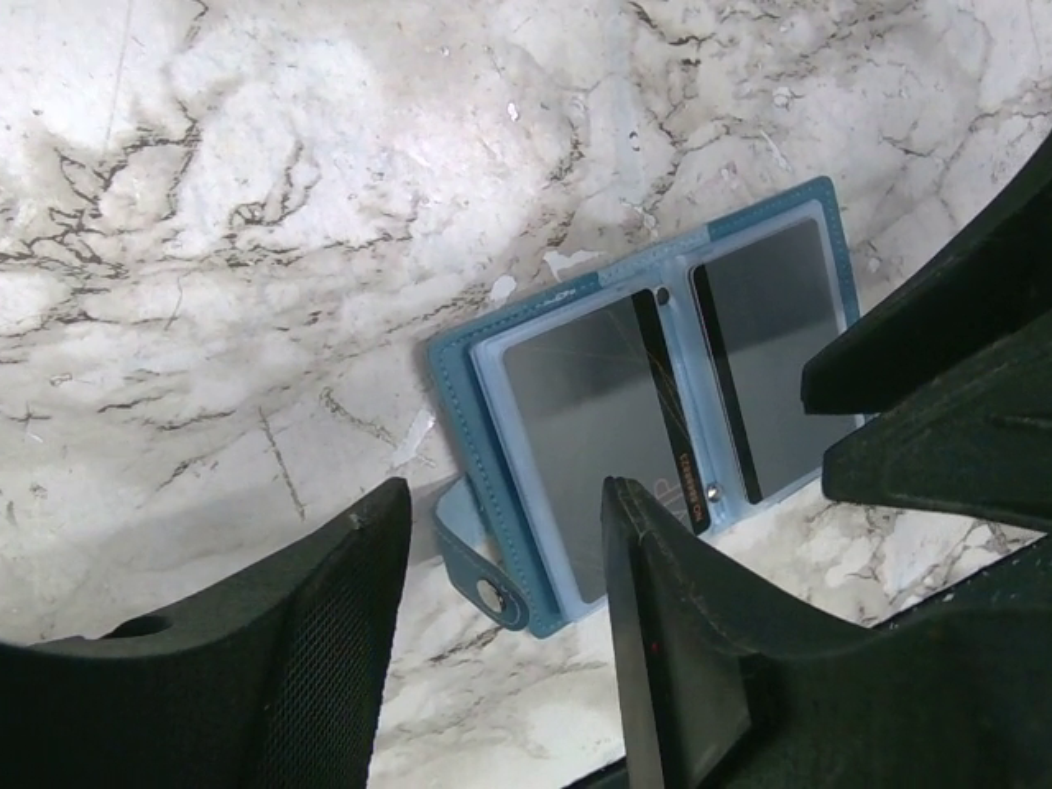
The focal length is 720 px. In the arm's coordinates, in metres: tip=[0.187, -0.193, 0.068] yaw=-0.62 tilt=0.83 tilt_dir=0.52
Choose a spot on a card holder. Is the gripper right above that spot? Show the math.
Card holder: pixel (502, 546)
Going straight down, the gripper lands at: (424, 441)
Error right in the picture ≈ 0.022 m
Error up in the picture ≈ -0.034 m
Picture right, in the arm's axes = (cos(yaw), sin(yaw)) = (cos(-0.62), sin(-0.62)) = (0.814, -0.581)
Picture up, in the arm's axes = (-sin(yaw), cos(yaw)) = (0.581, 0.814)
Move = error right · picture right + error up · picture up = 0.022 · (0.814, -0.581) + (-0.034) · (0.581, 0.814) = (-0.002, -0.040) m
Goal = tip + move = (0.187, -0.193) + (-0.002, -0.040) = (0.185, -0.233) m
Distance to move = √((-0.002)² + (-0.040)²) = 0.040 m
Lined up (within 0.02 m)? 0.040 ≥ 0.02, so no
